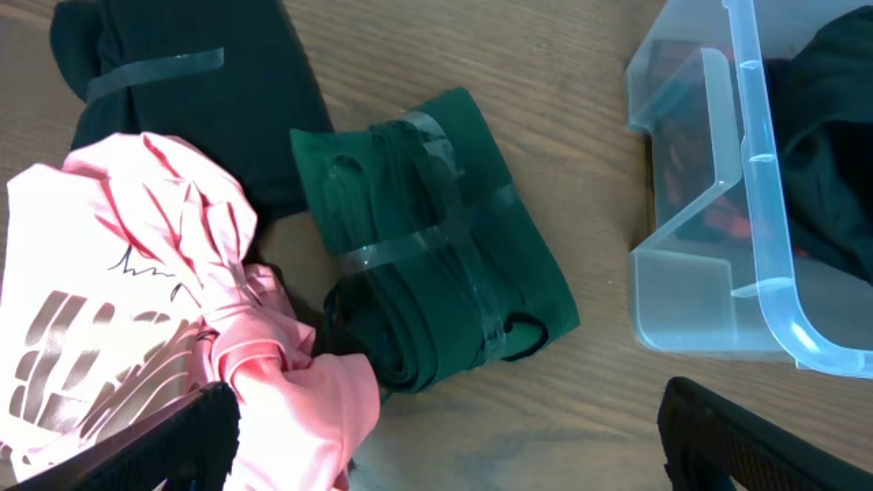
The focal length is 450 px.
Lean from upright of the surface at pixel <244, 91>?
~79 deg

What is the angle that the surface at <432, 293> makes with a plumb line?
~76 deg

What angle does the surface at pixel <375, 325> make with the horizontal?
~24 deg

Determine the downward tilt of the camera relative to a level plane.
~71 deg

